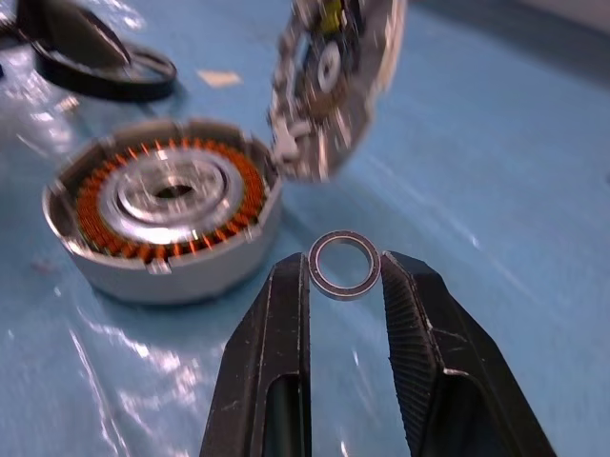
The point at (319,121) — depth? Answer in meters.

0.150 m

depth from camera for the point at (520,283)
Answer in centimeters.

18.5 cm

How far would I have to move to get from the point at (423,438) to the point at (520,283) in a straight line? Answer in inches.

5.7 in

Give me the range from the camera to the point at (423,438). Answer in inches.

2.7 in

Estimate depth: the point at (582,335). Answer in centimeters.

16.8 cm

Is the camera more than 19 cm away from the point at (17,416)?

nope

